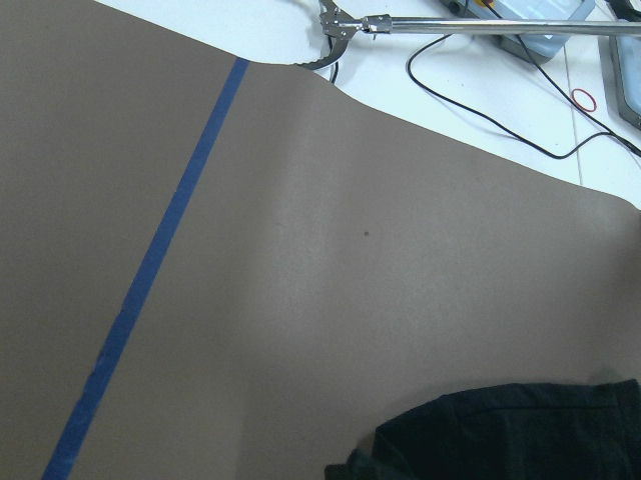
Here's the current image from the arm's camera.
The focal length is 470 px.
Q1. Any idea how far the spot at (71, 411) is from the spot at (382, 197), in m? Round it.
A1. Just about 0.23 metres.

Q2. Please compute the straight-line distance between the spot at (221, 38) and the spot at (241, 253). Give it in m. Round it.
A2. Best guess: 0.33 metres.

Q3. Which is farther away in this picture, the spot at (34, 276) or the spot at (241, 253)?
A3. It would be the spot at (241, 253).

Q4. How far off is the spot at (576, 301) from whoever took this picture, in m? Round it.
A4. It's about 0.34 metres away.

